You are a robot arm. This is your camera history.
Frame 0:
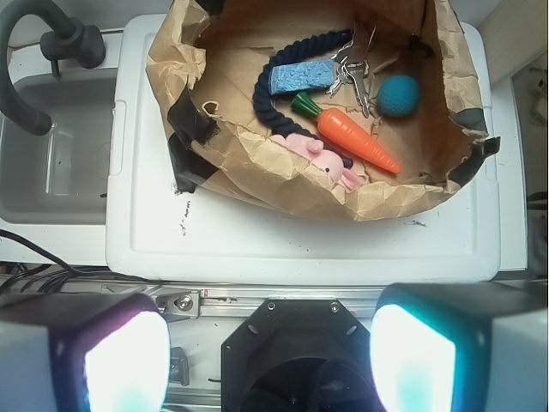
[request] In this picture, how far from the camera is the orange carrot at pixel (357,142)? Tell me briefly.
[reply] Around 27.4cm.
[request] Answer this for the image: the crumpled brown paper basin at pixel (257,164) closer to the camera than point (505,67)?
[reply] Yes
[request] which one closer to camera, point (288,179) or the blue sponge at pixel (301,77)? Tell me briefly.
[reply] Point (288,179), by the look of it.
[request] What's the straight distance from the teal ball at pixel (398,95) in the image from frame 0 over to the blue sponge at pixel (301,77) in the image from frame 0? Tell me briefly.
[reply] That's roughly 9.6cm.
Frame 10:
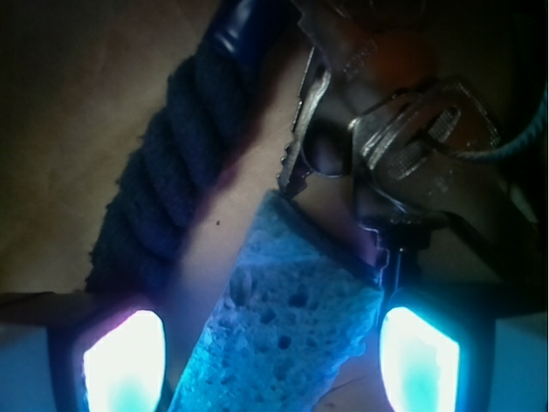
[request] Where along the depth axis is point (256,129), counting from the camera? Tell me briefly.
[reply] The depth is 6.8cm.
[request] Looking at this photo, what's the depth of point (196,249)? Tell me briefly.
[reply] Roughly 7.1cm from the viewpoint.
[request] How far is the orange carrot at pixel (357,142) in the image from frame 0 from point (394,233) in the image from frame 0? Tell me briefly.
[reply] Best guess: 10.1cm.
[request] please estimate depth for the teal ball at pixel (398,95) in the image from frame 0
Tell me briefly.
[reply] It's about 26.5cm away.
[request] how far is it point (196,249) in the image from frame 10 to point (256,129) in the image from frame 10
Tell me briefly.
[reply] Around 3.3cm, point to point.
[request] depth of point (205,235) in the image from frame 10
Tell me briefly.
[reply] 7.0cm or so.
